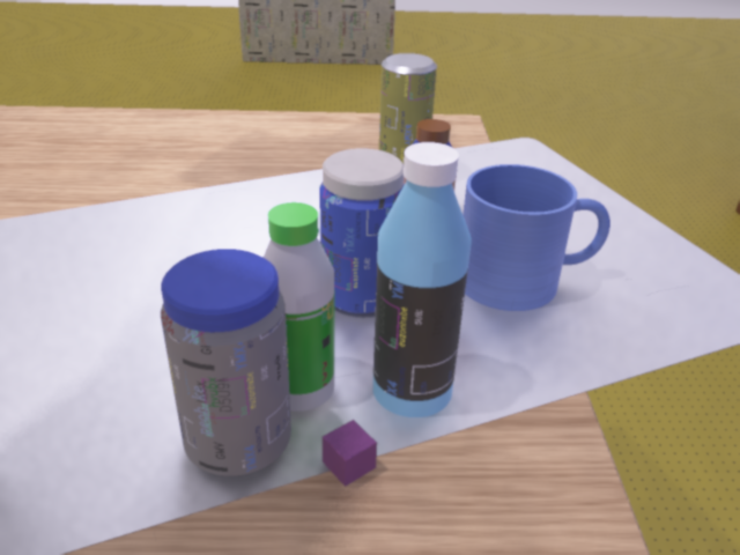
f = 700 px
For this image, is the mug at (523, 241) less than 29 centimeters away from the camera?
(A) No
(B) Yes
(A) No
For this image, is the bottle at (421, 287) less than 30 centimeters away from the camera?
(A) Yes
(B) No
(B) No
For this image, is the surface at (376, 460) less than 20 centimeters away from the camera?
(A) Yes
(B) No
(B) No
For this image, is the jar at (228, 359) less than 20 centimeters away from the camera?
(A) Yes
(B) No
(B) No
For this image, is the surface at (361, 333) less than 43 centimeters away from the camera?
(A) Yes
(B) No
(B) No
For this image, is the surface at (703, 261) less than 90 centimeters away from the camera?
(A) Yes
(B) No
(A) Yes
